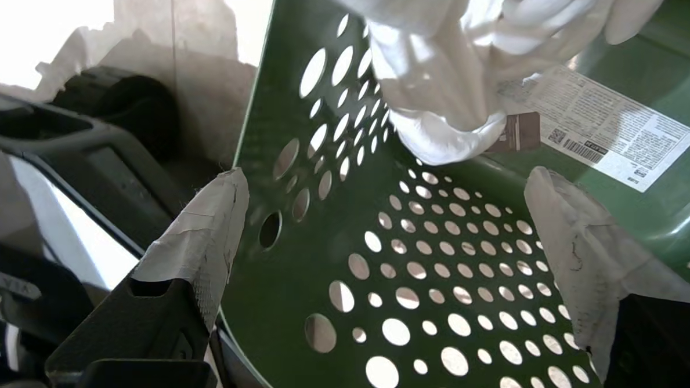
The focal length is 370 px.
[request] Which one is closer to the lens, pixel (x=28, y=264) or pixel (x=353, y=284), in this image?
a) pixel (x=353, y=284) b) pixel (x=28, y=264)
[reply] a) pixel (x=353, y=284)
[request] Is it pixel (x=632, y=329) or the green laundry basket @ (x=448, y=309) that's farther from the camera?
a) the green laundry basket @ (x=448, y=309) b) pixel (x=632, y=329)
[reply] a) the green laundry basket @ (x=448, y=309)
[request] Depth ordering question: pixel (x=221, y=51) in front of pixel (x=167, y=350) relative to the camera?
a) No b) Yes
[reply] a) No
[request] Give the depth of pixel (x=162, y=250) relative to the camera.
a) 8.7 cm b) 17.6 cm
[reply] a) 8.7 cm
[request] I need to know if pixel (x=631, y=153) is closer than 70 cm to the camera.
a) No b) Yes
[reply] b) Yes
